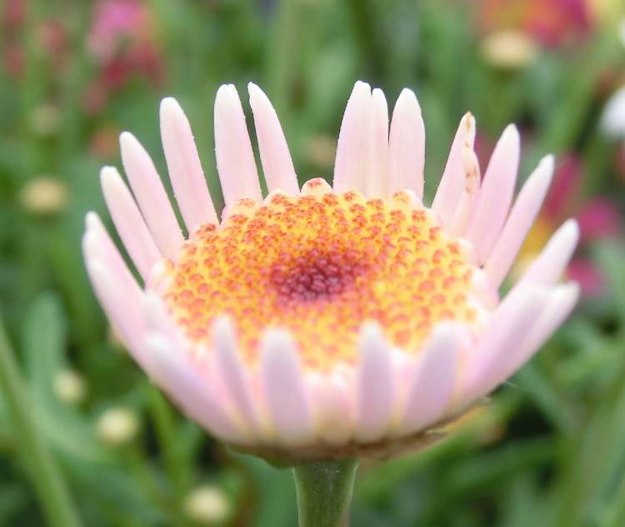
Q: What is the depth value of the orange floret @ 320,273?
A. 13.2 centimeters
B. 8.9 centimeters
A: B.
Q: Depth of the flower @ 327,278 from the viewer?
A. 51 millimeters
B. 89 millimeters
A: B.
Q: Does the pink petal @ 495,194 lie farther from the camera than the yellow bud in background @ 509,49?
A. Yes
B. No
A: B.
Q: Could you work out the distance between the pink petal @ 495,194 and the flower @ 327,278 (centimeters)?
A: 1.0 centimeters.
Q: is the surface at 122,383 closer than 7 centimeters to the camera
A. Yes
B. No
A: B.
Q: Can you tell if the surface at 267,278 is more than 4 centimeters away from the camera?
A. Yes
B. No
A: A.
